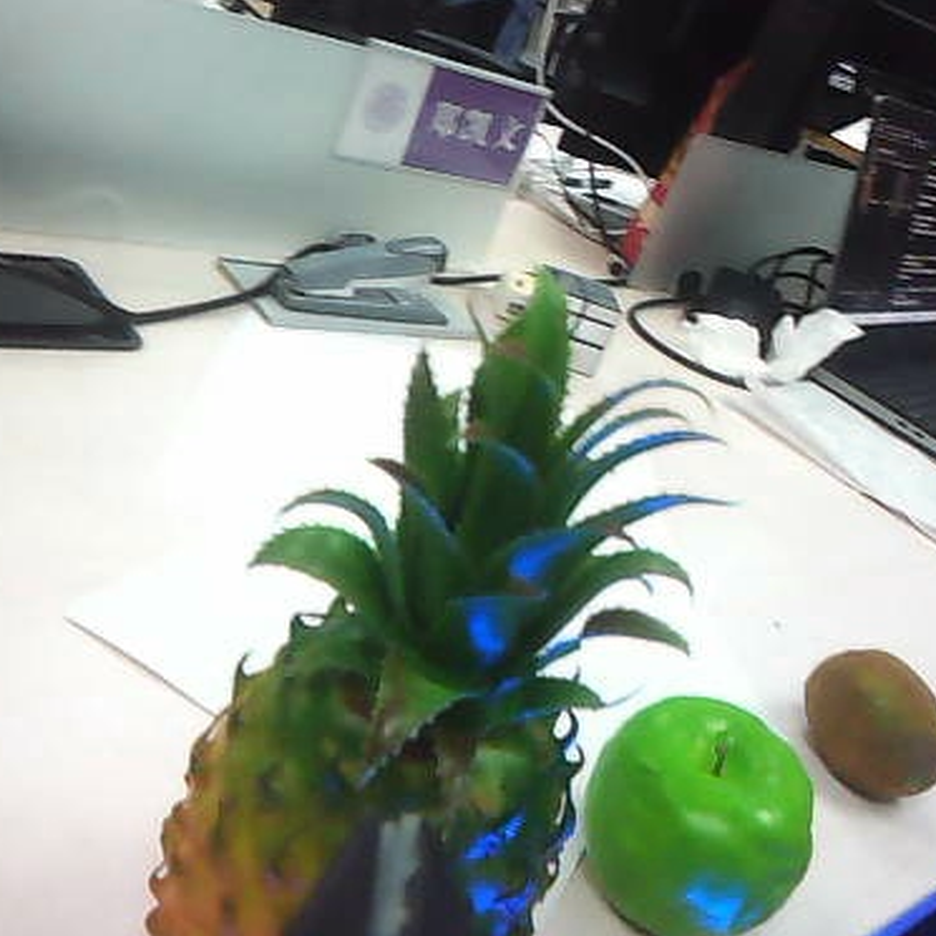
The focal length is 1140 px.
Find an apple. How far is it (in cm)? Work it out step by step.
Position in the image: (695, 816)
Endpoints: (613, 907), (778, 734)
Size in the image = √((778 − 613)² + (907 − 734)²) = 239 px
True size ≈ 8.3 cm
Depth = focal length × true size ÷ size in the image = 1140 × 8.3 ÷ 239 = 39.6 cm
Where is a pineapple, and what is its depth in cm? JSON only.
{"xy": [408, 730], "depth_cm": 23.2}
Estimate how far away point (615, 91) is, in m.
1.249
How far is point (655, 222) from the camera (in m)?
1.131
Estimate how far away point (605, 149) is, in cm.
128.4
